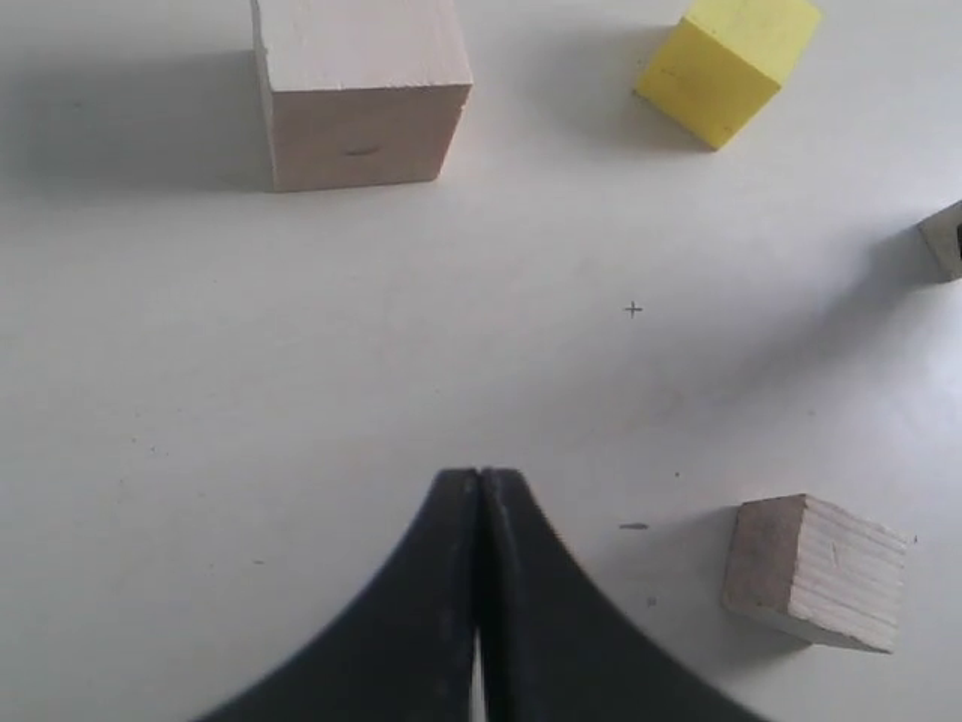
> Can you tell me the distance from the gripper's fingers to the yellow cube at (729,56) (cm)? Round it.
32cm
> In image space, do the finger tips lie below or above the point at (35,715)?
above
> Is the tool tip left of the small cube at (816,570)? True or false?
true
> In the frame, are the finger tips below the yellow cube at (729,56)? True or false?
true
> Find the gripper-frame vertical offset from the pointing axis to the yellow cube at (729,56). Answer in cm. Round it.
up 7cm
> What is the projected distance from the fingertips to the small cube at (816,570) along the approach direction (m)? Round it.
0.15m
